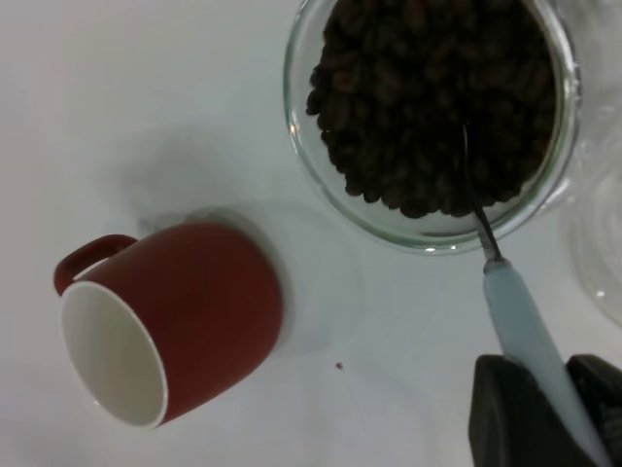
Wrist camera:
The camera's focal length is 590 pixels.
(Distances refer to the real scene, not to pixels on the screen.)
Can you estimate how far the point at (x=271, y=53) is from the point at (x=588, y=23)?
13.9 centimeters
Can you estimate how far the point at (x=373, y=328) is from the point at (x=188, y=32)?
18.1 centimeters
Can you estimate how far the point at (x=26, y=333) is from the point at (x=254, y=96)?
36.1 centimeters
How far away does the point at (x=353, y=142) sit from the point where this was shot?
19.3 centimeters
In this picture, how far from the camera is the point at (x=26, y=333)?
53.4 centimeters
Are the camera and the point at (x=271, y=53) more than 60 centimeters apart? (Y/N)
N
